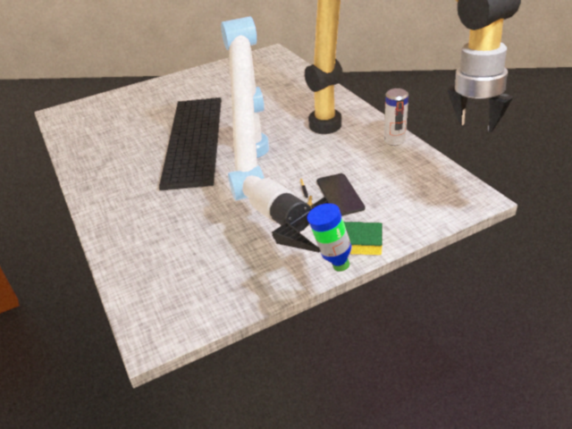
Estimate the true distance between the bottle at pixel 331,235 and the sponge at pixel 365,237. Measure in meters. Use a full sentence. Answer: Measured point to point, the bottle at pixel 331,235 and the sponge at pixel 365,237 are 0.22 m apart.
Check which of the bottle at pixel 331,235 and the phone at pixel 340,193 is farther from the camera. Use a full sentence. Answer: In this photo, of the bottle at pixel 331,235 and the phone at pixel 340,193, the more distant one is the phone.
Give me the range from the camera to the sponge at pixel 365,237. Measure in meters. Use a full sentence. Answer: The range from the camera to the sponge at pixel 365,237 is 1.10 m.
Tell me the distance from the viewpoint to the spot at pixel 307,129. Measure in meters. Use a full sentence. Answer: The camera depth at the spot at pixel 307,129 is 1.50 m.
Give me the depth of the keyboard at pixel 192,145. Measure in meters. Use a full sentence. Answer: The photo places the keyboard at pixel 192,145 at a depth of 1.44 m.
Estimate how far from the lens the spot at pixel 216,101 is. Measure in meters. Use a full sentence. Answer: The distance between the lens and the spot at pixel 216,101 is 1.62 m.
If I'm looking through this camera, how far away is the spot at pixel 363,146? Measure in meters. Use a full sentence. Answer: The spot at pixel 363,146 lies at roughly 1.41 m from the camera.
